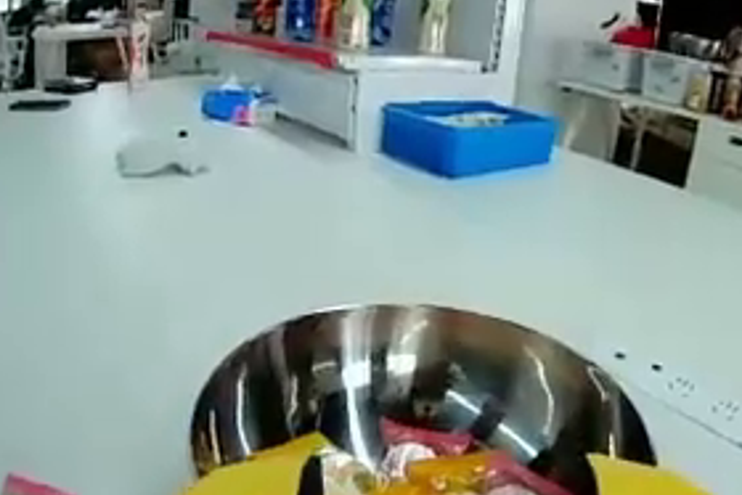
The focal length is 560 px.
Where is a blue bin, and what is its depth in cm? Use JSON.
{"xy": [417, 136], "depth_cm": 91.9}
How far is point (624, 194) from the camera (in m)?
0.92
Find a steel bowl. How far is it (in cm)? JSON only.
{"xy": [488, 377], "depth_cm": 29.6}
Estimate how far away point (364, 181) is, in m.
0.82
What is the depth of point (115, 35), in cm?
485.6
